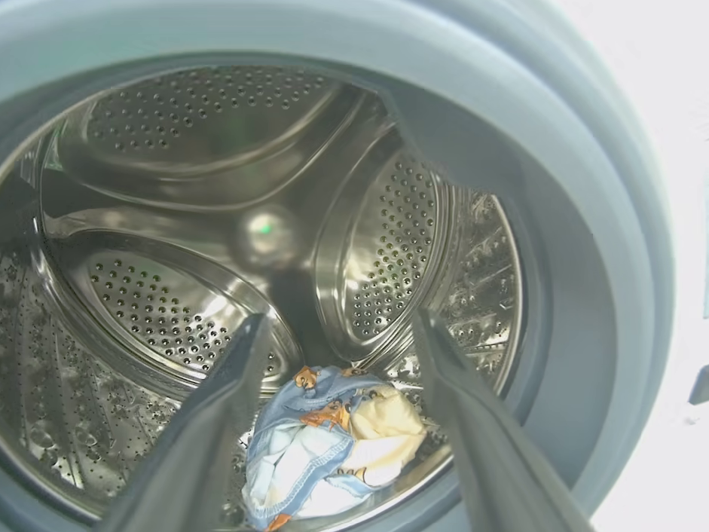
Which has the larger depth value, the point at (589, 270) or the point at (562, 464)?
point at (562, 464)

Which has the larger depth value, the point at (660, 429) or the point at (600, 203)?
point at (660, 429)

Which has the larger depth value, the point at (595, 441) or the point at (656, 25)?
point at (595, 441)

How far from the camera would you say the point at (568, 451) is, in cm? A rough figure will do. Leave out the unit.
18

